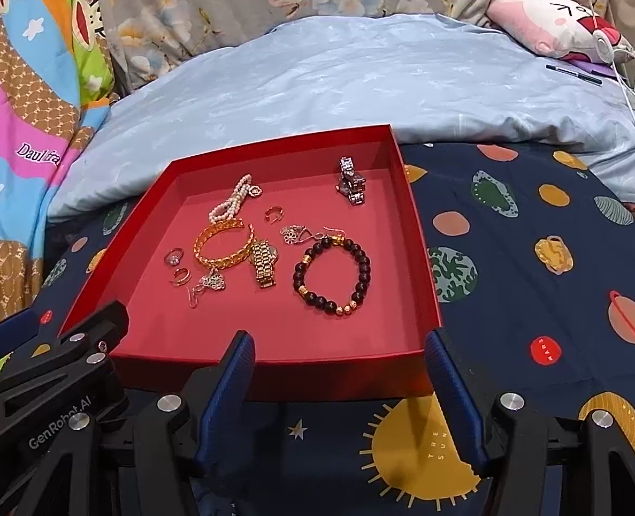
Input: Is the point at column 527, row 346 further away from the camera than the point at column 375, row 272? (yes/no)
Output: no
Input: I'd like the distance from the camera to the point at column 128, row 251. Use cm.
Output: 26.0 centimetres
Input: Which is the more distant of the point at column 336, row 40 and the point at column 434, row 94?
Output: the point at column 336, row 40
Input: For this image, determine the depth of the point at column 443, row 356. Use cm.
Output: 10.1 centimetres
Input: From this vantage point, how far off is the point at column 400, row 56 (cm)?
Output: 58.4 centimetres
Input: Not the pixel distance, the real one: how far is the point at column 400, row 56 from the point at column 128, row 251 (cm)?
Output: 62.4 centimetres
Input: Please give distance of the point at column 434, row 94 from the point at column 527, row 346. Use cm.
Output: 35.9 centimetres
